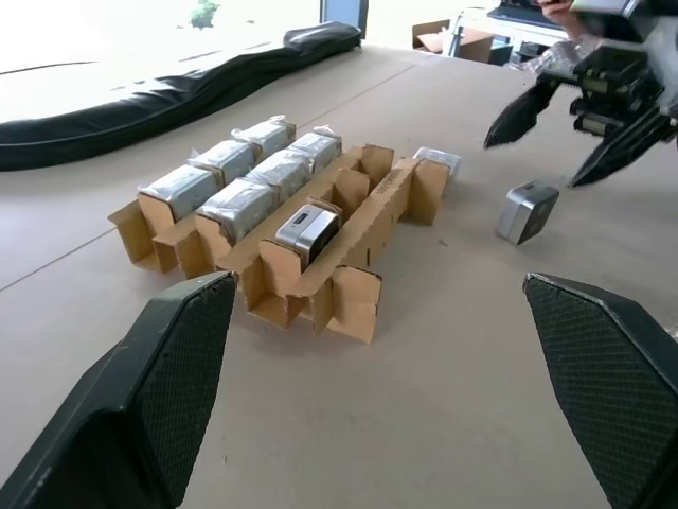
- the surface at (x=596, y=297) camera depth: 3.0 inches.
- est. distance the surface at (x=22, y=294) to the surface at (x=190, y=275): 3.8 inches.
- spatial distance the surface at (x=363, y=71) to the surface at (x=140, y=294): 20.6 inches.
